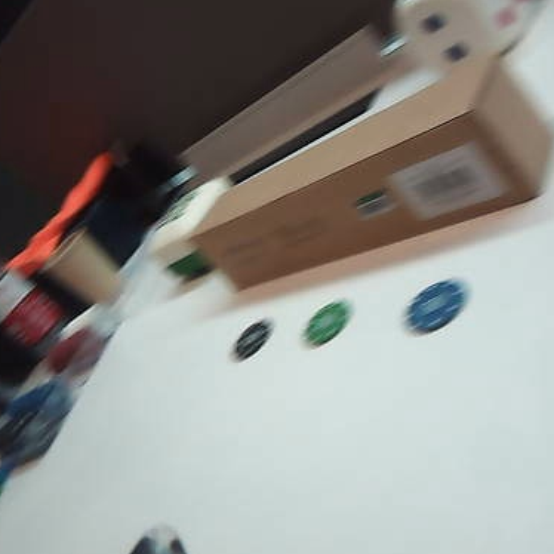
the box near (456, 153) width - 9 cm
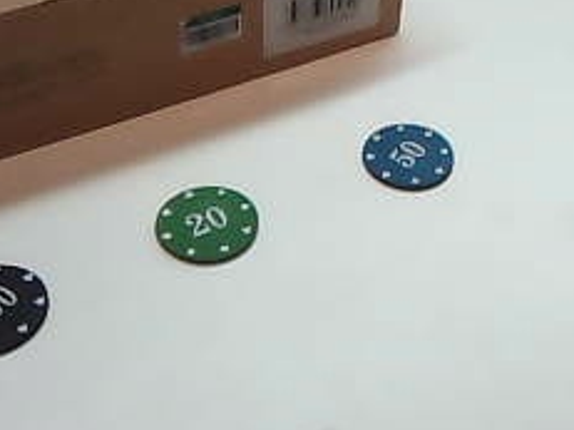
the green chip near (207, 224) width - 4 cm
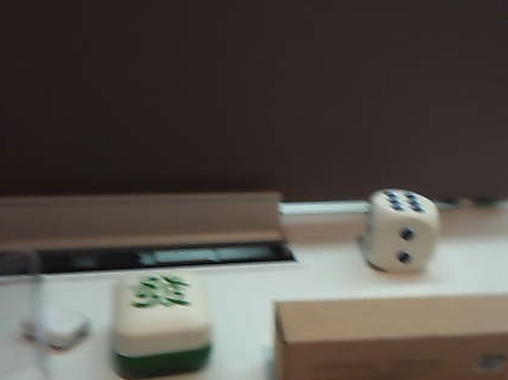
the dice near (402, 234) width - 9 cm
